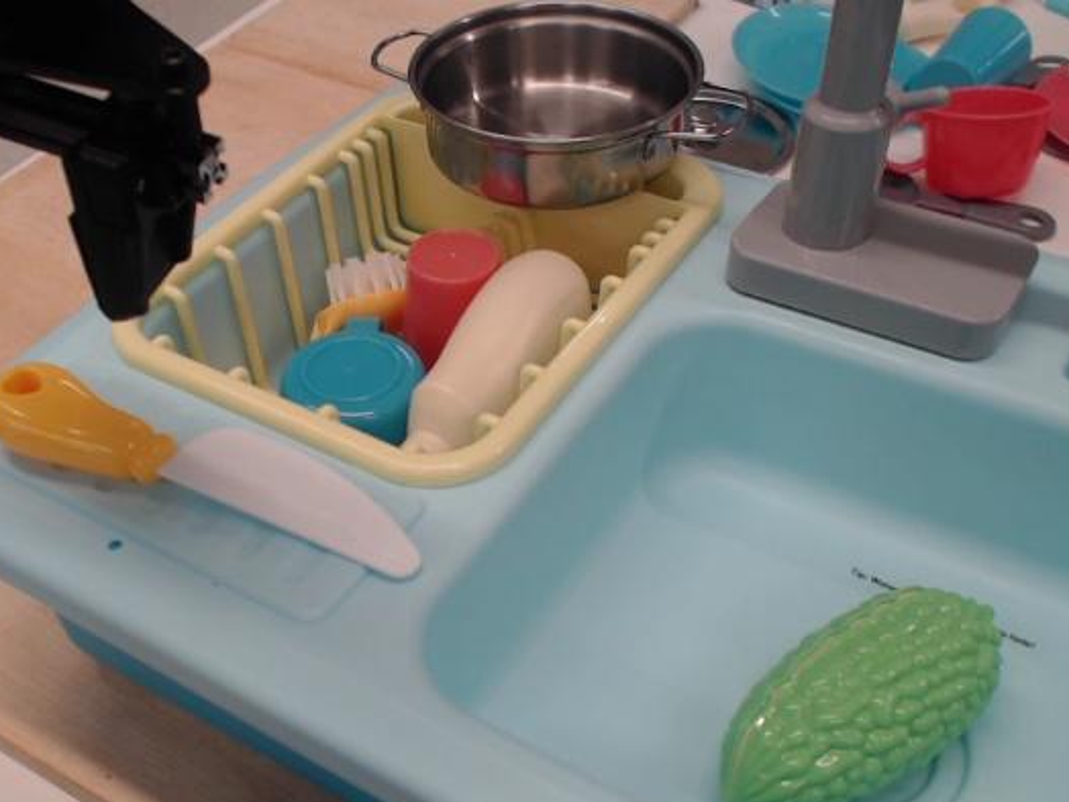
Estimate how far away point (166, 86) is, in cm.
23.3
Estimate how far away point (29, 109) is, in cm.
25.4
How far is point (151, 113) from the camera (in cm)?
24.5
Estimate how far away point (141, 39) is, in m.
0.240
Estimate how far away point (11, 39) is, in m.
0.236
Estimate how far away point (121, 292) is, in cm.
27.6
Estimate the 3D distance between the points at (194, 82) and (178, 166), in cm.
2.1
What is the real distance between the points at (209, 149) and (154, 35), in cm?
2.3
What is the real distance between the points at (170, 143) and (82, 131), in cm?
1.8
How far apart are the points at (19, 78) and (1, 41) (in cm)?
2.7
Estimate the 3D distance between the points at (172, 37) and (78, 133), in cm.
2.9
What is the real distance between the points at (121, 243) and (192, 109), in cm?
3.5
